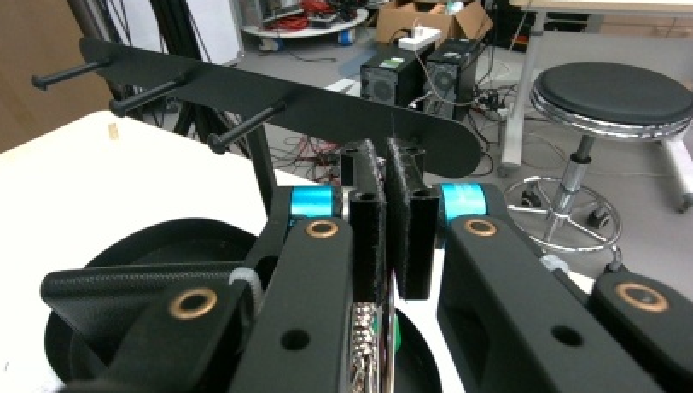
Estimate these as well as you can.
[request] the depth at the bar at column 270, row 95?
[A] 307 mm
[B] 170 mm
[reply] B
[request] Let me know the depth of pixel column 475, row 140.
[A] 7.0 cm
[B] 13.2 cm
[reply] B
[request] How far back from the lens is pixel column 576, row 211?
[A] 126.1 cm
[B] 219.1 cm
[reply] A
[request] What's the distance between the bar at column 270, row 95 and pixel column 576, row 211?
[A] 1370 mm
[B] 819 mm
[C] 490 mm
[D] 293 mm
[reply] A
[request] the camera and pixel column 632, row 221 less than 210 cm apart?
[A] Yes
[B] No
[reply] A
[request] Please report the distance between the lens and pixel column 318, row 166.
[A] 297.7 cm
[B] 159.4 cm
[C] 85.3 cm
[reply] B
